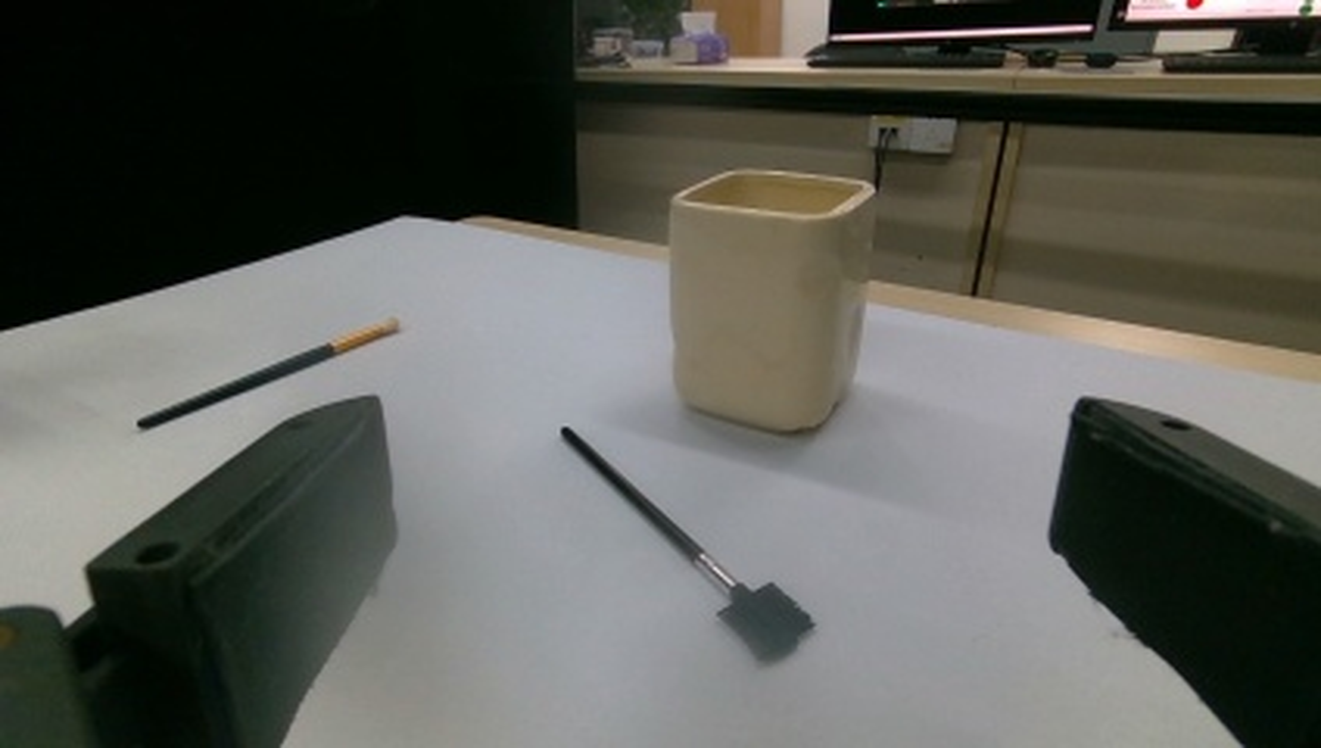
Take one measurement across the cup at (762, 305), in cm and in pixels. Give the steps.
Real size: about 13.3 cm
Opposite edges: (751, 425), (776, 174)
Size in pixels = sqrt((776 - 751)^2 + (425 - 174)^2) = 252 px
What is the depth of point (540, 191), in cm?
152.2
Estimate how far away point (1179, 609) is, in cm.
6.8
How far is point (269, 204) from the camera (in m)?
1.295
